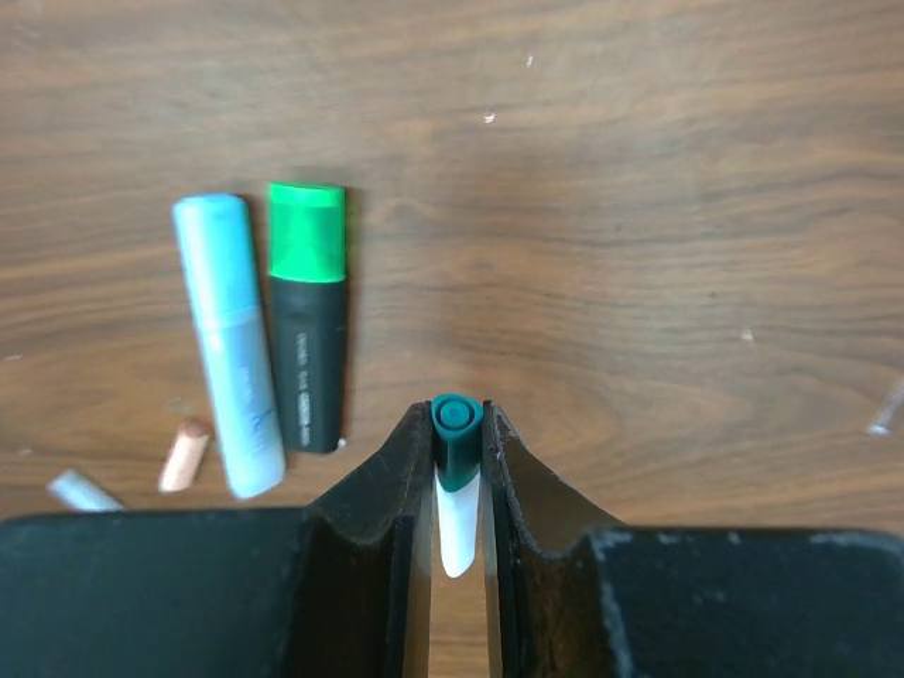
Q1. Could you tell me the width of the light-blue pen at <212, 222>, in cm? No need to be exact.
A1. I'd put it at 2 centimeters.

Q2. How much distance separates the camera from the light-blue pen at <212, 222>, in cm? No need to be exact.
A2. It's roughly 19 centimeters from the lens.

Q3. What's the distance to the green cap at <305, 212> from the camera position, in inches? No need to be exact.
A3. 7 inches, roughly.

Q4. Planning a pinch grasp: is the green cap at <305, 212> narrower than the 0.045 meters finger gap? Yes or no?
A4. Yes.

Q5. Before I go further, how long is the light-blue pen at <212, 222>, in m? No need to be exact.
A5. Estimated 0.12 meters.

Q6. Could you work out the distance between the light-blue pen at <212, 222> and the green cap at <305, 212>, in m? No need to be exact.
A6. The distance is about 0.03 meters.

